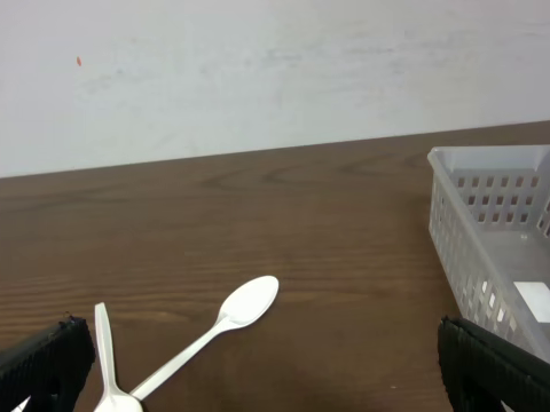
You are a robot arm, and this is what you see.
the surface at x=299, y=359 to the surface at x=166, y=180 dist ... 35.8 cm
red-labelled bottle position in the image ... no red-labelled bottle visible
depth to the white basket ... 36.3 cm
